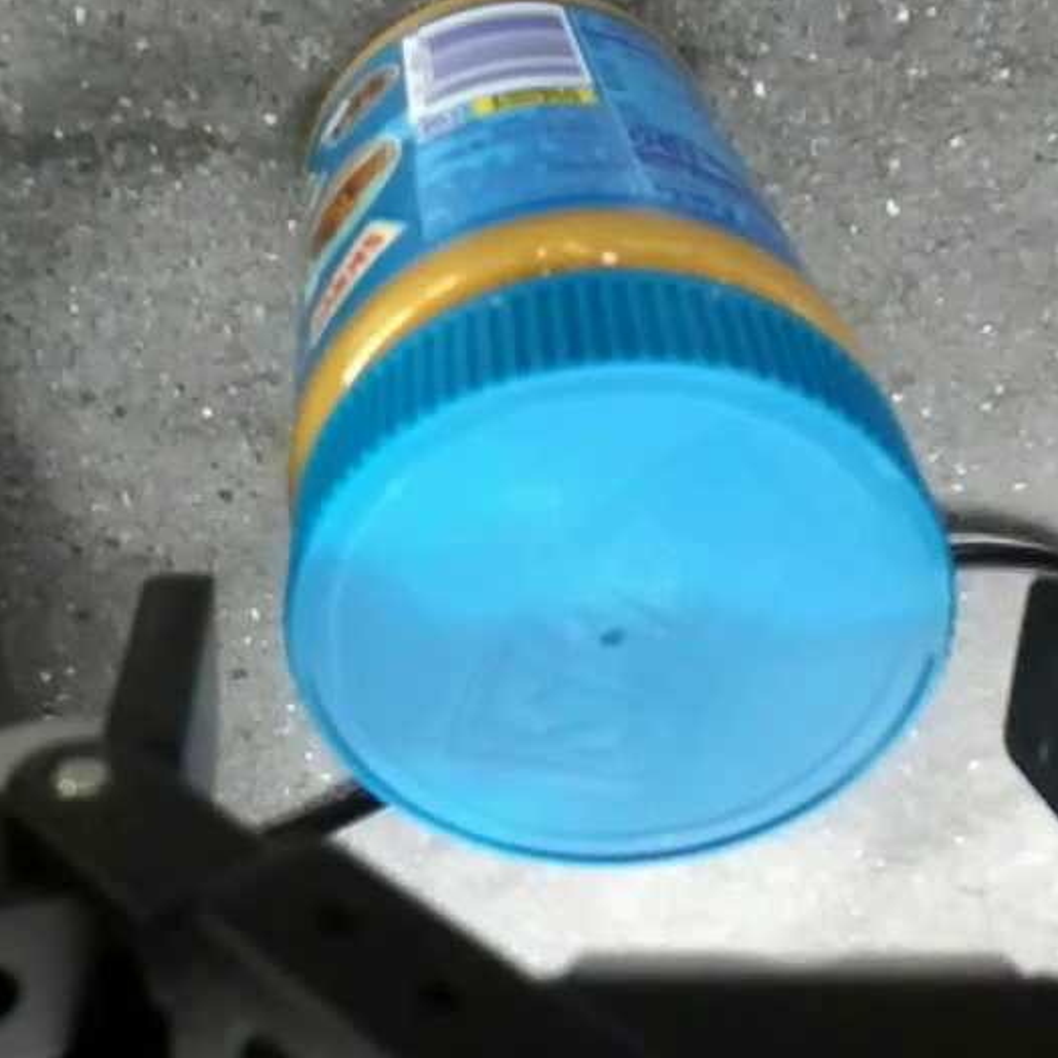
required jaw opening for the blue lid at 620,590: 2.7 in
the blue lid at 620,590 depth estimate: 6.2 in
